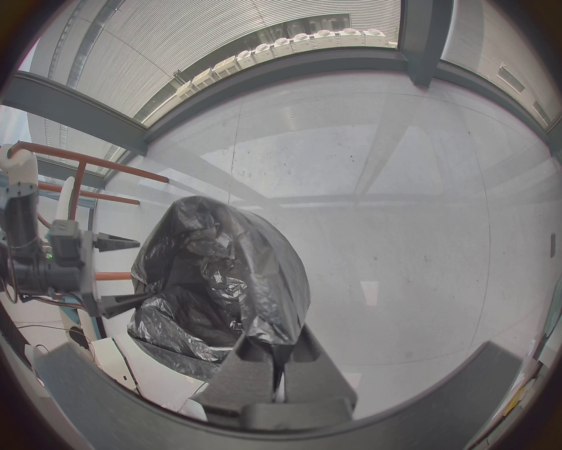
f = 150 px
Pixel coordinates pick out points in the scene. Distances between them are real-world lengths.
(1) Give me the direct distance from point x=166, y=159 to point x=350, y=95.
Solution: About 82.4 centimetres.
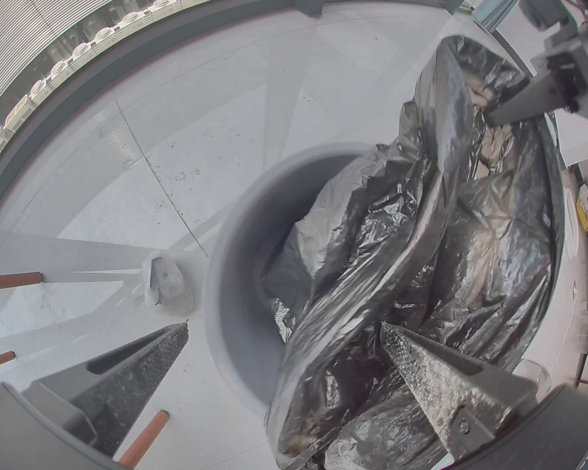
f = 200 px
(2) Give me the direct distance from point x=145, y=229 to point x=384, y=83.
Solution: About 69.1 centimetres.
